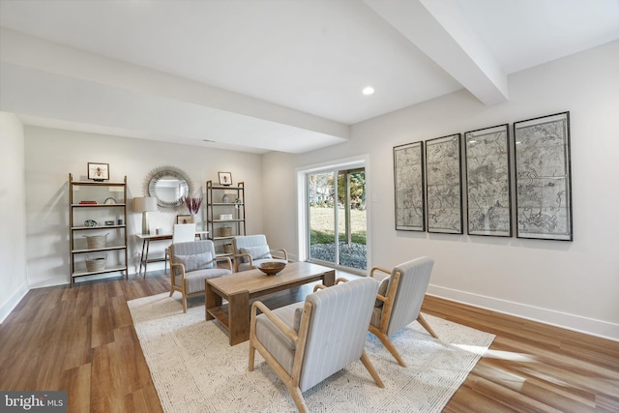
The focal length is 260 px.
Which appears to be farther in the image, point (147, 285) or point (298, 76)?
point (147, 285)

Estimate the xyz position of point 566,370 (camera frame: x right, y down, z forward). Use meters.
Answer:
(1.96, 1.26, 1.96)

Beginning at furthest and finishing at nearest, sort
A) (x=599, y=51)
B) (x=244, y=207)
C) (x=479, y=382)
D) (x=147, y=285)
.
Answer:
(x=244, y=207), (x=147, y=285), (x=599, y=51), (x=479, y=382)

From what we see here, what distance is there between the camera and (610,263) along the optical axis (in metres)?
2.38

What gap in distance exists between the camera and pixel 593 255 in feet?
8.04

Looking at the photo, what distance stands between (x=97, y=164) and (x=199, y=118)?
2861 mm

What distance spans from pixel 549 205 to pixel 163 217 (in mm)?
6260

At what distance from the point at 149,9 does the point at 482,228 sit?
3.83 meters

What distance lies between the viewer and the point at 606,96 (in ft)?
7.75

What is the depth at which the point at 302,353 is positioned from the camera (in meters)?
1.48

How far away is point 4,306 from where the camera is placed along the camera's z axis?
308cm

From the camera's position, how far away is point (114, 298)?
3.68m

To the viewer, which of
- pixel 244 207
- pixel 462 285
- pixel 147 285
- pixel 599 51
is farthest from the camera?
pixel 244 207

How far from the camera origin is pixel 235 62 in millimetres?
2520

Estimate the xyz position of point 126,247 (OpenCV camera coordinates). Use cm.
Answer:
(-330, 73, 461)

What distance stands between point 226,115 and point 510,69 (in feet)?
10.8

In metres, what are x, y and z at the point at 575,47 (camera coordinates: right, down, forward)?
(2.53, -1.51, 2.44)

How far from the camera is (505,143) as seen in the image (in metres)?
2.87

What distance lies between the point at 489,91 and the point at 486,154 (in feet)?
2.28

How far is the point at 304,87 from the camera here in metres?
3.09

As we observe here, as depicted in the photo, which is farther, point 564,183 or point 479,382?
point 564,183

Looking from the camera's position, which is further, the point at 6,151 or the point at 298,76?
the point at 6,151

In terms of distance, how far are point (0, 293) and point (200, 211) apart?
10.7 feet
